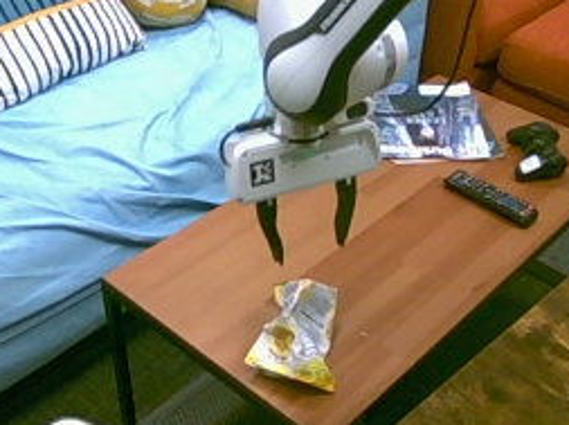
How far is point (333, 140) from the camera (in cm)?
108.7
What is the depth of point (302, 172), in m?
1.081
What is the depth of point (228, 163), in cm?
105.3
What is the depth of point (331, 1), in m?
0.849
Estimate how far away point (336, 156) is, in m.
1.093
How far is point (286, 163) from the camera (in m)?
1.068
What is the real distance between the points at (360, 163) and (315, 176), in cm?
6.3
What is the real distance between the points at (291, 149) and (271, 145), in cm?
2.8
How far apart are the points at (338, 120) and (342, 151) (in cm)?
5.5
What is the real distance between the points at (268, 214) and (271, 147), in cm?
9.0
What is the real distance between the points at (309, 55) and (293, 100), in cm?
4.9
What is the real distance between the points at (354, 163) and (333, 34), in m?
0.281
